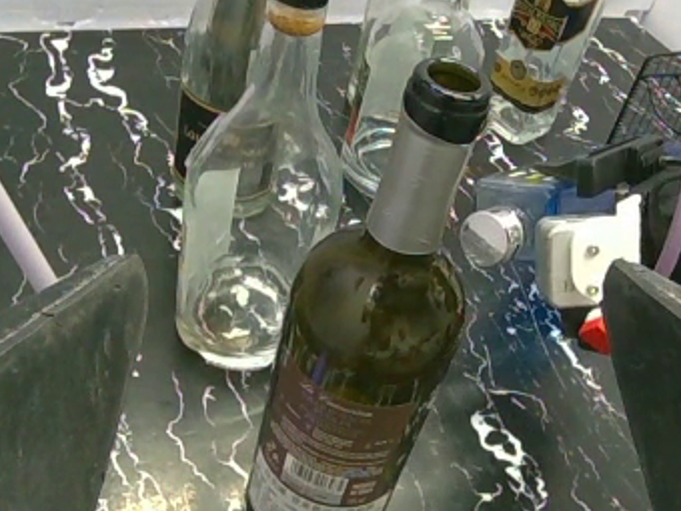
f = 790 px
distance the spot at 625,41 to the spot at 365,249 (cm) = 83.2
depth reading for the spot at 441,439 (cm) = 50.5
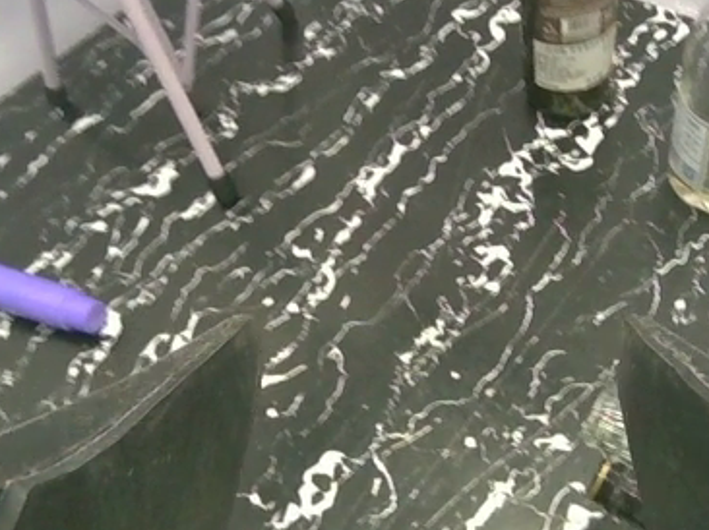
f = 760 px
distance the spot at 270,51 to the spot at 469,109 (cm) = 22.1
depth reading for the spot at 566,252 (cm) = 54.7
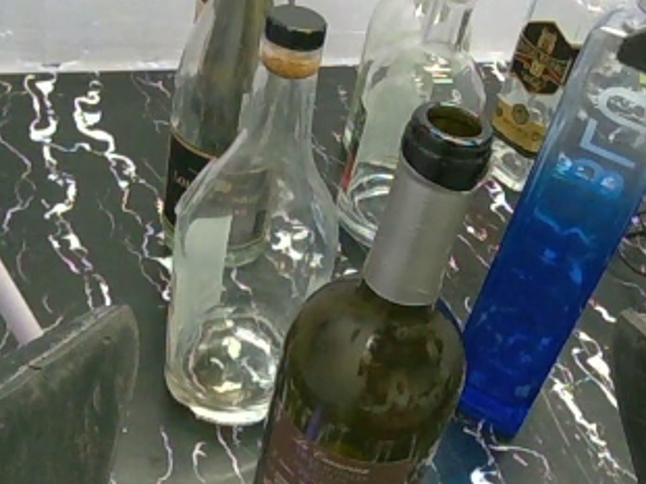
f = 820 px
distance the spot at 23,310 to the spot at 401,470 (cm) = 22.9
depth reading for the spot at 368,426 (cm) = 30.5
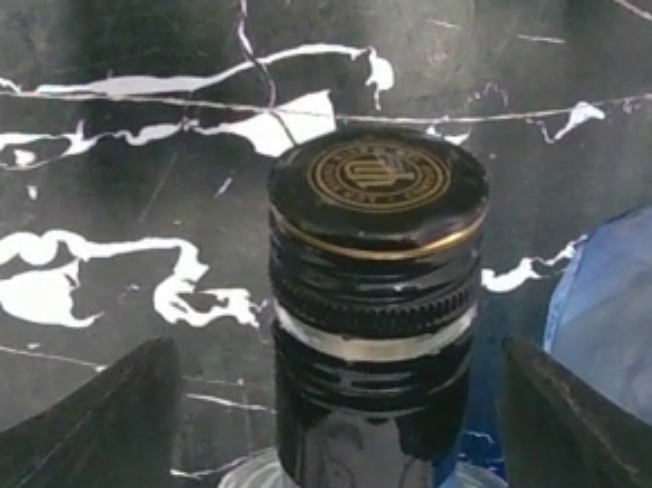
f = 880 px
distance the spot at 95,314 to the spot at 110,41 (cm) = 5.8
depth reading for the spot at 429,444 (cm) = 12.4
